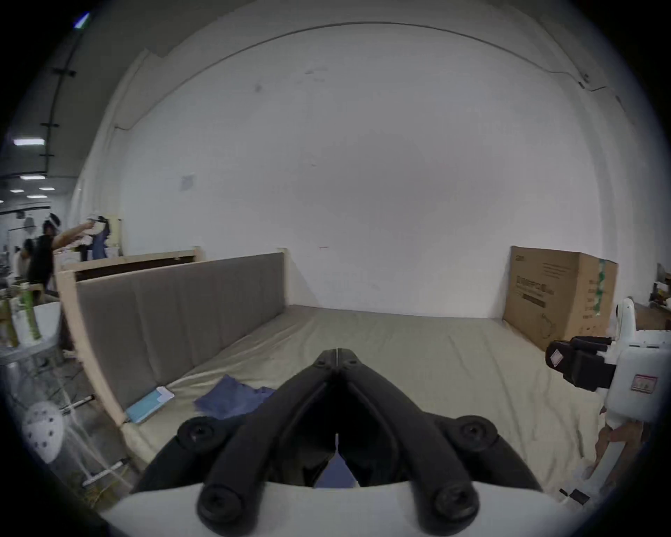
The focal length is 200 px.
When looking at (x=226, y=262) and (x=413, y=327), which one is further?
(x=413, y=327)

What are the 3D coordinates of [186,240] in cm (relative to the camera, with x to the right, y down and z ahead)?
(-137.8, -26.6, 149.5)

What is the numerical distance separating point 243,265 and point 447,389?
36.64 inches

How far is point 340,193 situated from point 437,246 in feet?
2.20

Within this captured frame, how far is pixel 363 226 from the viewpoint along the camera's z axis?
3.846ft

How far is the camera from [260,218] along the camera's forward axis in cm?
130.6

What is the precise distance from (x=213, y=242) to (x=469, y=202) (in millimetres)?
1869

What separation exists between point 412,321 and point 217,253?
1.51 meters

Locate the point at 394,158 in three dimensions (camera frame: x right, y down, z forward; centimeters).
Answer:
(35.6, -67.9, 106.8)

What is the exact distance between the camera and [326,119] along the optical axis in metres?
1.11

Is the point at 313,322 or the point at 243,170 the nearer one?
the point at 313,322

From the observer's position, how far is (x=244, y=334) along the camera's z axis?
82.7 cm

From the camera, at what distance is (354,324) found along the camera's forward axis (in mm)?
1029

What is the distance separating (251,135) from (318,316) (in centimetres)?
143.6

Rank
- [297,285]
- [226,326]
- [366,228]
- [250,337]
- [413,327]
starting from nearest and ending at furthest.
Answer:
1. [226,326]
2. [250,337]
3. [413,327]
4. [366,228]
5. [297,285]

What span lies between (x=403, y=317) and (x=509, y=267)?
2.641ft

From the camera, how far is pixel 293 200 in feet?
4.07

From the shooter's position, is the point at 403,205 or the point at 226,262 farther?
the point at 403,205

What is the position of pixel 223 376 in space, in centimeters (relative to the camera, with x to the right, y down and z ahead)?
(-36.4, 34.7, 52.0)

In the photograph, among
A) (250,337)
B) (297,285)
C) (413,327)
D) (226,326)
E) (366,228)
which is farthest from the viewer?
(297,285)

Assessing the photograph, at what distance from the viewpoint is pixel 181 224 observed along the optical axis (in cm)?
149.1

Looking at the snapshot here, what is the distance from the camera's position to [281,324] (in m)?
0.98

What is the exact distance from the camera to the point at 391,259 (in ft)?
3.81
